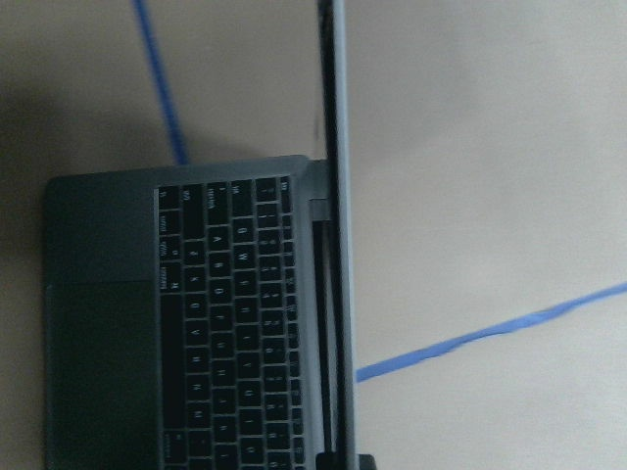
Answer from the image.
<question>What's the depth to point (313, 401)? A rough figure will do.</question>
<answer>Its depth is about 28 centimeters.</answer>
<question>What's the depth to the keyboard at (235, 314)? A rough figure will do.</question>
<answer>Its depth is about 30 centimeters.</answer>
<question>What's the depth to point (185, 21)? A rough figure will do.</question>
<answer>Its depth is about 37 centimeters.</answer>
